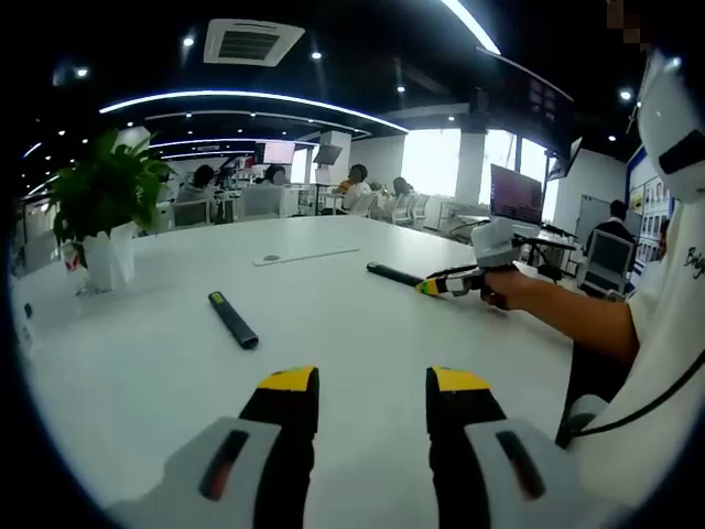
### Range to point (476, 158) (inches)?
158.9 inches

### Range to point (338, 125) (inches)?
210.4 inches

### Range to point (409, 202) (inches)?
158.3 inches

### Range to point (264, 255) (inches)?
21.1 inches

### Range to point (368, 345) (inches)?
10.4 inches

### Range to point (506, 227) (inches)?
11.7 inches

